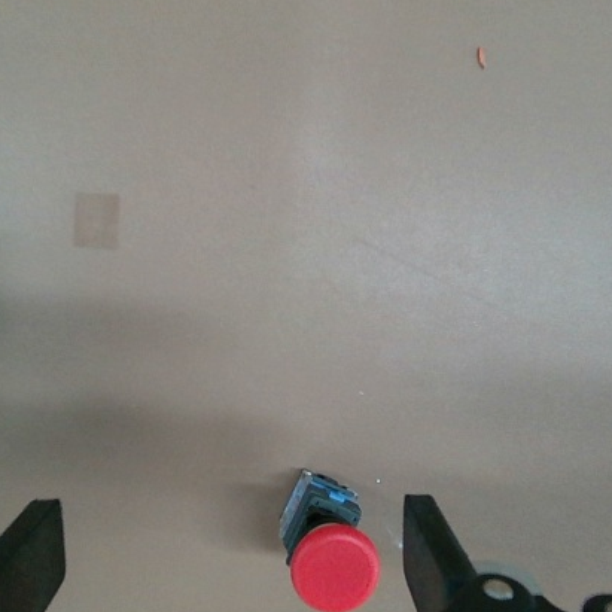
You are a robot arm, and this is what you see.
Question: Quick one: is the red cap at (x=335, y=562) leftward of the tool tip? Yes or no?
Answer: No.

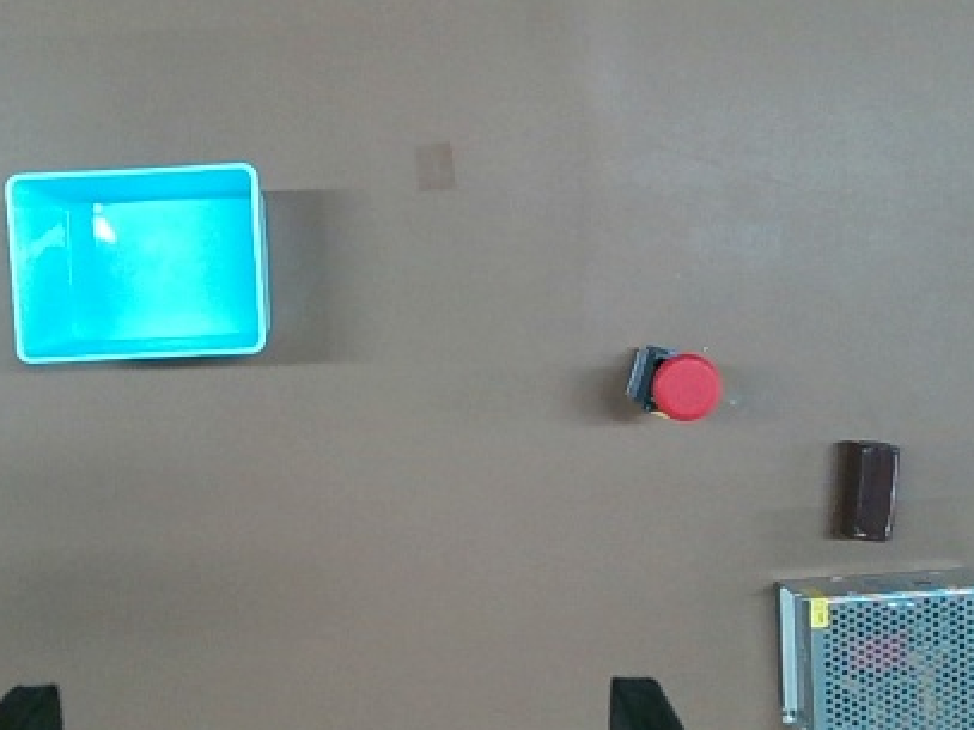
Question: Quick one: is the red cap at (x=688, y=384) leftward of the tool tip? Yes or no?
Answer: No.

